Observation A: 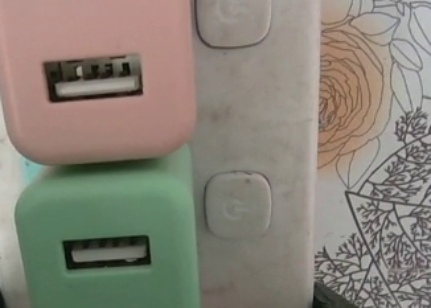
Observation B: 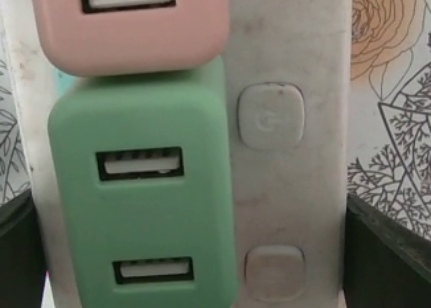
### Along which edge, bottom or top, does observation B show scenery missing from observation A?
Bottom.

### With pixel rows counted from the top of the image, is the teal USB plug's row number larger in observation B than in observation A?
No.

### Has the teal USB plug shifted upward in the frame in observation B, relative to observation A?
Yes.

